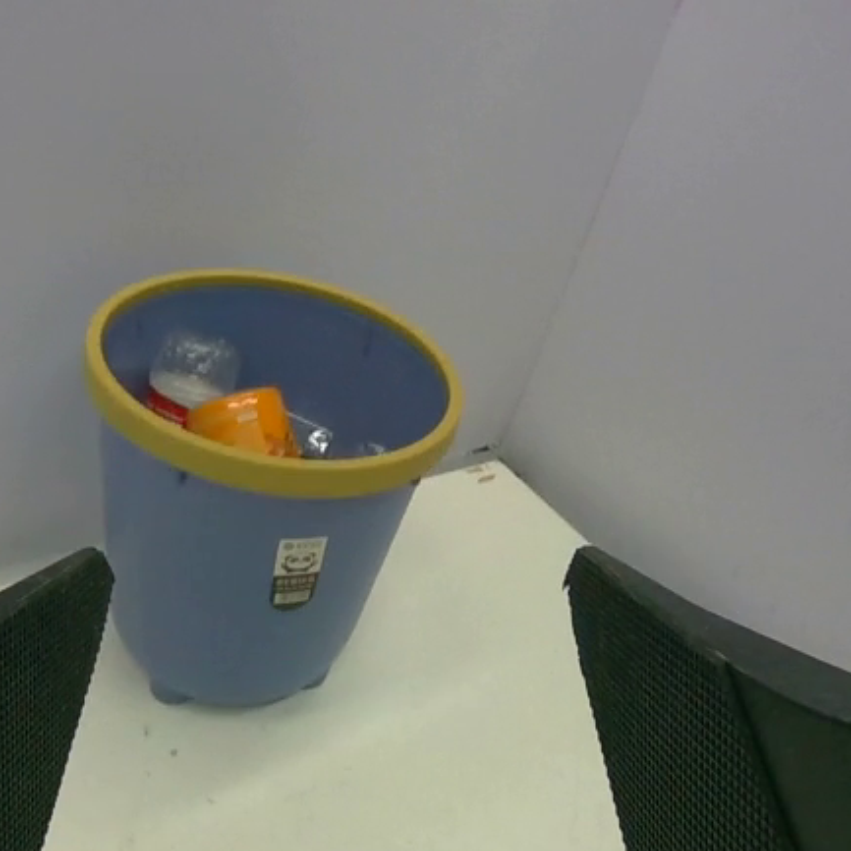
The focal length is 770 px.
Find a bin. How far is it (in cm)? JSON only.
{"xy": [248, 555], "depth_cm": 46.0}
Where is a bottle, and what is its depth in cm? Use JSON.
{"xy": [195, 364], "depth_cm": 54.2}
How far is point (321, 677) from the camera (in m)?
0.639
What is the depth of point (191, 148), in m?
0.552
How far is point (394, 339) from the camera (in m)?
0.586
